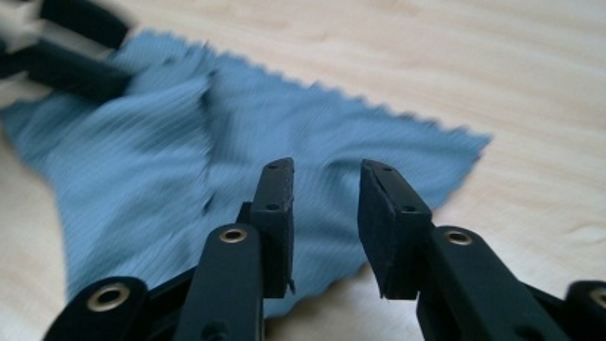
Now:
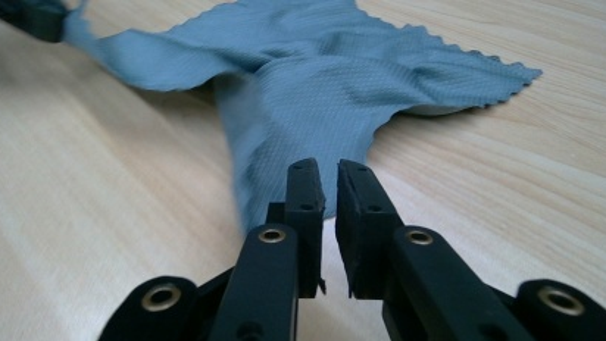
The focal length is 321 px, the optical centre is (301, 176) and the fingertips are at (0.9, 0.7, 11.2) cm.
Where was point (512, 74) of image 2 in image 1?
[456, 147]
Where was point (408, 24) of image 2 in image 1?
[316, 80]
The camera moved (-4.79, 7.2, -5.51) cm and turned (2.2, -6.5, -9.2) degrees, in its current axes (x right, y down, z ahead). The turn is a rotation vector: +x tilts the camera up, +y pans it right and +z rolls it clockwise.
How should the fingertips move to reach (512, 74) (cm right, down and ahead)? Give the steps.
Match in image 1: (456, 147)
Lens distortion: small
Corrected for the turn = (456, 147) rotated by (-2.2, 6.5, 9.2) degrees = (505, 188)
Parallax in y = 188 - 74 = 114 px
Pixels from centre = 188 - 176 = 12 px
Depth = (focal length * move down - pixels from centre * move ahead) / parallax = (321 * 7.2 - 12 * (-5.51)) / 114 = (2311.2 - (-66.12)) / 114 = 2377.32 / 114 = 20.9 cm
Right of the camera ~ 14.0 cm
Down from the camera ~ -6.7 cm
Offset = (right, down, depth) - fingertips = (14.0, -6.7, 20.9) - (0.9, 0.7, 11.2) = (13.1, -7.4, 9.7) cm
Between the fingers? no
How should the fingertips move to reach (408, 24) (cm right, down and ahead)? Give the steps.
Match in image 1: (316, 80)
Lens distortion: small
Corrected for the turn = (316, 80) rotated by (-2.2, 6.5, 9.2) degrees = (367, 99)
Parallax in y = 99 - 24 = 75 px
Pixels from centre = 99 - 176 = -77 px
Depth = (focal length * move down - pixels from centre * move ahead) / parallax = (321 * 7.2 - (-77) * (-5.51)) / 75 = (2311.2 - 424.27) / 75 = 1886.93 / 75 = 25.2 cm
Right of the camera = (x - centre x) * depth / focal length = (408 - 301) * 25.2 / 321 = 8.4 cm
Down from the camera = (y - centre y) * depth / focal length = (24 - 176) * 25.2 / 321 = -11.9 cm
Offset = (right, down, depth) - fingertips = (8.4, -11.9, 25.2) - (0.9, 0.7, 11.2) = (7.5, -12.6, 14.0) cm
Between the fingers? no
